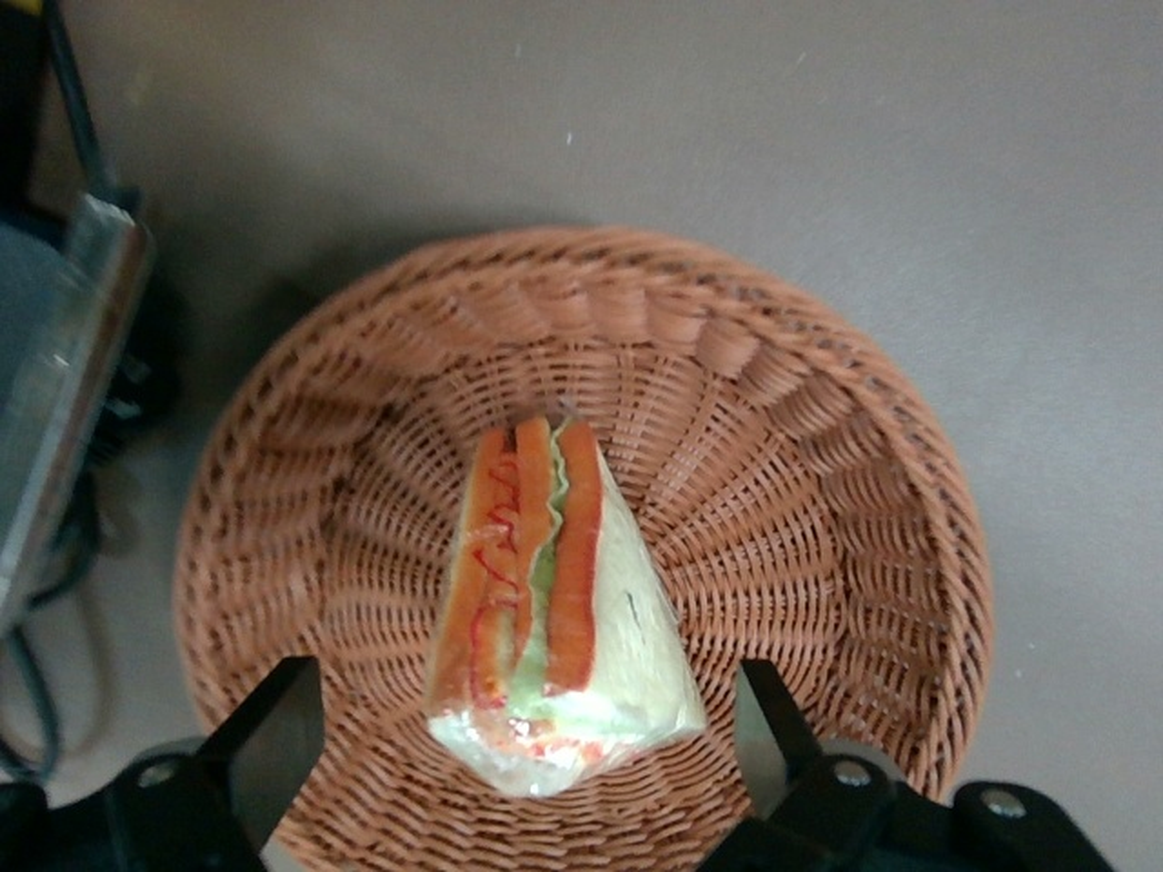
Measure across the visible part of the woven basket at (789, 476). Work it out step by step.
Physical size ≈ 27.8 cm
Edge pixels: (180, 553), (981, 546)
Size in pixels = √((981 − 180)² + (553 − 546)²) = 801 px
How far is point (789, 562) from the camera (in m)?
0.282
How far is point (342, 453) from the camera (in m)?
0.276
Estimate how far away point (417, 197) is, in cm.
26.9
